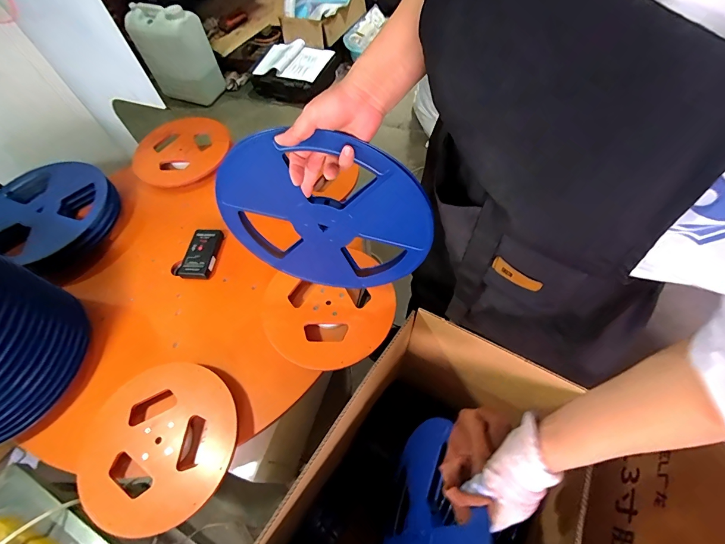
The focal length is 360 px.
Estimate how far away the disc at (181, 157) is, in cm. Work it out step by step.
Edges: (132, 169), (230, 136)
True span ≈ 30.1 cm
Span in pixels = √((230 - 132)² + (169 - 136)²) = 103 px
Depth = focal length × true span / span in pixels = 360 × 30.1 / 103 = 105.2 cm
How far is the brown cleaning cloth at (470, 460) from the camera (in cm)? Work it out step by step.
Edges: (494, 408), (457, 522)
True span ≈ 15.8 cm
Span in pixels = √((494 - 457)² + (522 - 408)²) = 120 px
Depth = focal length × true span / span in pixels = 360 × 15.8 / 120 = 47.4 cm
